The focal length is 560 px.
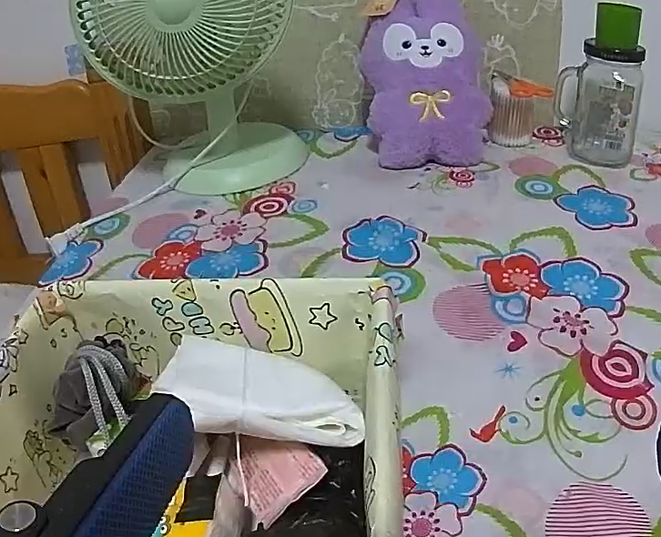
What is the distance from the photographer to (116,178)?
761 mm

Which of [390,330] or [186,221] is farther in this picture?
[186,221]

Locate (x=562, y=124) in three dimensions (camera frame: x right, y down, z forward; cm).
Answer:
(30.8, -19.4, 68.9)

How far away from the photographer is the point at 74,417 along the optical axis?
0.850ft

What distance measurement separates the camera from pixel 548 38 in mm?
651

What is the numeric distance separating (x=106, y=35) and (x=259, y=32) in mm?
151

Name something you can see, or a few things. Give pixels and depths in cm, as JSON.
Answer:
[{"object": "mint-green desk fan", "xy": [185, 32], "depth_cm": 46.8}, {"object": "folded white cloth", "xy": [262, 391], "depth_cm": 24.7}, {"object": "fluffy purple plush animal", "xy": [423, 77], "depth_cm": 58.3}, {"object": "drawstring", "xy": [94, 387], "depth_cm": 24.8}, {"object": "green lid", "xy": [620, 26], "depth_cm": 50.8}]

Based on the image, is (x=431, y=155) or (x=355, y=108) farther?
(x=355, y=108)

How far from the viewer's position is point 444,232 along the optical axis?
0.497 m

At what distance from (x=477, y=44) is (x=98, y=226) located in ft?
1.565

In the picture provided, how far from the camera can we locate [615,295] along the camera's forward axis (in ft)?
1.306

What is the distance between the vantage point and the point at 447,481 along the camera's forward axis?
0.284 meters

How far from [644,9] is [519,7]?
0.179 metres

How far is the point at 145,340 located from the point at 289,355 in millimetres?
84

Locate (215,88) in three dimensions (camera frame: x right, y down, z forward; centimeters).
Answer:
(-12.0, -17.8, 53.7)

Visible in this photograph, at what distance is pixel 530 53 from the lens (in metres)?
0.665

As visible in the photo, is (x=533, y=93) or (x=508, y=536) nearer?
(x=508, y=536)

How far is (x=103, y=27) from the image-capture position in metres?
0.468
